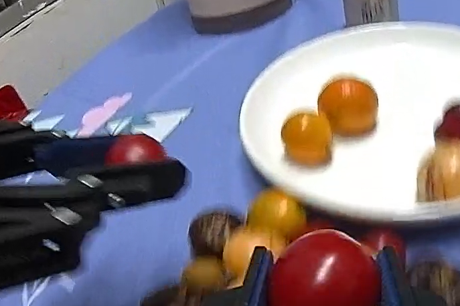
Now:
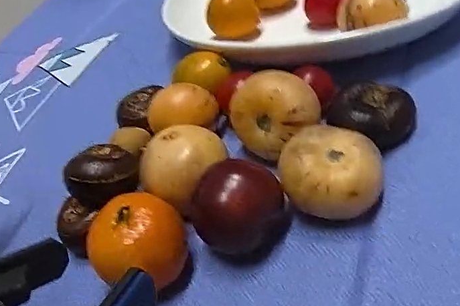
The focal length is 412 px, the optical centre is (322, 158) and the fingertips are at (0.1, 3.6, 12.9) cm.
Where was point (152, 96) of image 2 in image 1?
[227, 231]
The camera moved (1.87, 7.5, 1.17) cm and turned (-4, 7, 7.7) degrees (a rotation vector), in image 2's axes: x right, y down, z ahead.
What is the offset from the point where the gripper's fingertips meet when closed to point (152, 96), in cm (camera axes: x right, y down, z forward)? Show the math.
Match in image 1: (227, 231)
Lens distortion: large, but it has little effect on this depth
Corrected for the turn = (227, 231) rotated by (4, -7, -7.7) degrees = (183, 219)
Disparity in y = 219 - 96 = 123 px
Pixels from centre = 219 - 158 = 61 px
Depth = (focal length * move down - pixels from centre * move ahead) / disparity = (412 * 7.5 - 61 * 1.17) / 123 = (3090 - 71.37) / 123 = 3018.63 / 123 = 24.5 cm
Right of the camera: about -10.8 cm
Down from the camera: about -3.9 cm
From the fingertips = (right, down, depth) - fingertips = (-10.8, -3.9, 24.5) - (0.1, 3.6, 12.9) = (-10.9, -7.5, 11.6) cm
If I closed now, would that point be between the fingertips? no
